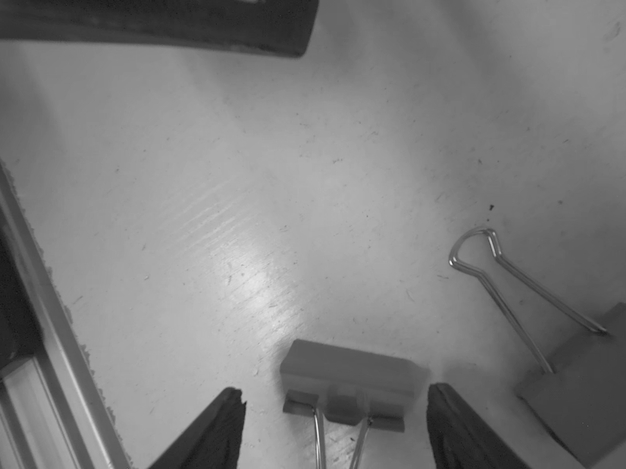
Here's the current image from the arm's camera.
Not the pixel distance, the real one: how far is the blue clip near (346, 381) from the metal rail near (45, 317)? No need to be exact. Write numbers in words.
Six inches.
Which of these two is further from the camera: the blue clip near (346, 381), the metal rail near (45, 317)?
The metal rail.
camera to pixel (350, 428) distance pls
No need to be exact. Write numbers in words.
Four inches.
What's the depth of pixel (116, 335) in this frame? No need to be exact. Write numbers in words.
Five inches.
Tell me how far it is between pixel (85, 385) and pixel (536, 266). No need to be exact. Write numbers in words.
Eight inches.
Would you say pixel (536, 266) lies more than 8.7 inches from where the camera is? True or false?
False.
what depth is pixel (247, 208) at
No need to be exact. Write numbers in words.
Five inches.
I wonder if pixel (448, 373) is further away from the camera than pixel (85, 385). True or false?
False.
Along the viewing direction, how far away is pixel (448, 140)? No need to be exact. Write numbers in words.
Five inches.
